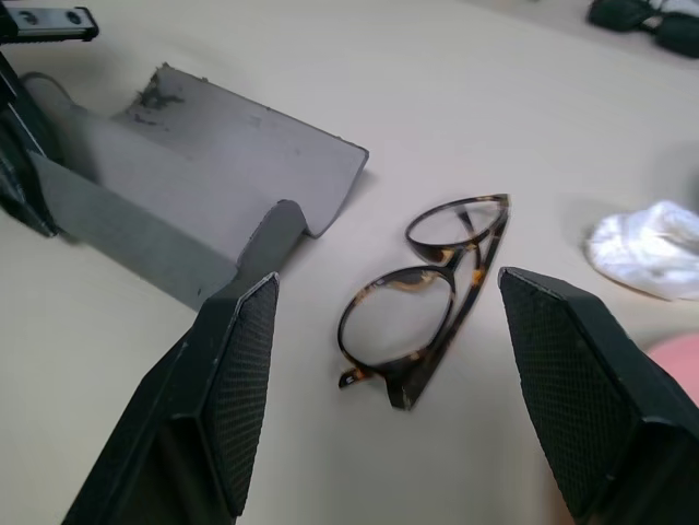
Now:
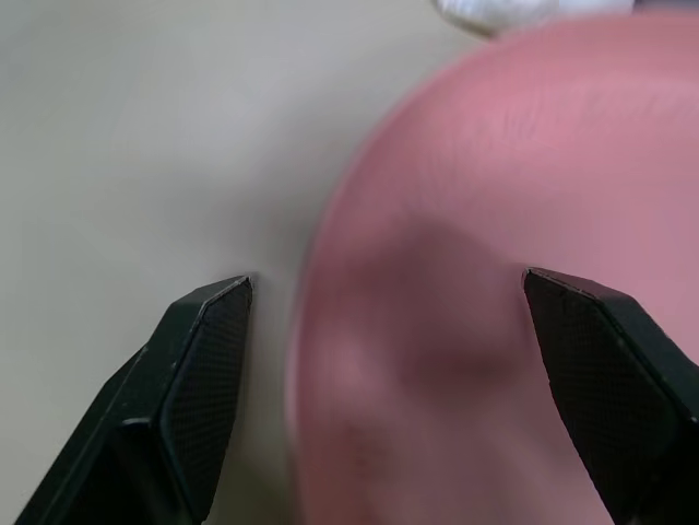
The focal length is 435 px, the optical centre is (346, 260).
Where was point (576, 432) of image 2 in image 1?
on the gripper
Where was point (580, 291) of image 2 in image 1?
on the gripper
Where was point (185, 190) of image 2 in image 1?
[430, 409]
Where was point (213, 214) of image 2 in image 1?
[456, 434]
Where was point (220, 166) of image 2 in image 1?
[453, 390]
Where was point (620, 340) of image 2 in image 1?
on the gripper
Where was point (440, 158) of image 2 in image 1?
hidden
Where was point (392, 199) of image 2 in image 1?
hidden
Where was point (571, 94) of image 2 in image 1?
out of view
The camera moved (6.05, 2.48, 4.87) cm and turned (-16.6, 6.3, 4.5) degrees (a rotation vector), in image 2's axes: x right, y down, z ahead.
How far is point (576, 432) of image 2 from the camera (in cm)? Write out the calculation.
Same point in image 1: it moves with the camera, so can't triangulate
Estimated depth ≈ 7.8 cm
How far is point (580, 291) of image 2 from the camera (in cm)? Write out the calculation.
Same point in image 1: it moves with the camera, so can't triangulate
Estimated depth ≈ 7.9 cm
